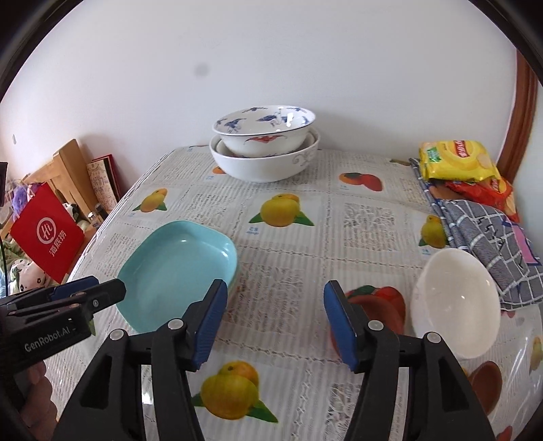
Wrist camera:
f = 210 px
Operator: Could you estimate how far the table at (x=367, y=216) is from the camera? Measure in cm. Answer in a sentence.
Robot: From where the picture was taken, the table at (x=367, y=216) is about 28.6 cm away.
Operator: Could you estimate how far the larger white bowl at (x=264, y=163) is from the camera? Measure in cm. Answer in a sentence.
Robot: From where the picture was taken, the larger white bowl at (x=264, y=163) is about 28.8 cm away.
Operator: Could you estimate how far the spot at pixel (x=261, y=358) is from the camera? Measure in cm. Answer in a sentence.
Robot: From where the picture was taken, the spot at pixel (x=261, y=358) is about 17.4 cm away.
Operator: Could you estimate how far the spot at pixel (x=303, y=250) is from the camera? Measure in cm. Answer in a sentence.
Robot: From where the picture was taken, the spot at pixel (x=303, y=250) is about 25.7 cm away.
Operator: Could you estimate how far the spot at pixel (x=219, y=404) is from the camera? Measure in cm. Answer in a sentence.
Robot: From where the picture was taken, the spot at pixel (x=219, y=404) is about 14.0 cm away.
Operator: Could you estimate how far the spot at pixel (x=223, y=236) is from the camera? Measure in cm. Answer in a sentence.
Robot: From where the picture was taken, the spot at pixel (x=223, y=236) is about 22.4 cm away.
